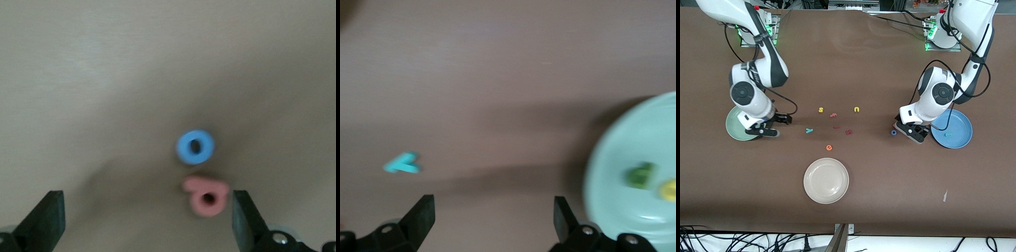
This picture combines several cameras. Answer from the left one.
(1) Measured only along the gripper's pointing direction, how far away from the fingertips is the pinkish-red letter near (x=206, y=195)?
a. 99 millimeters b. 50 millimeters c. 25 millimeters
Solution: b
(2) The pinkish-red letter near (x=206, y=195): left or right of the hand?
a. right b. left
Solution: a
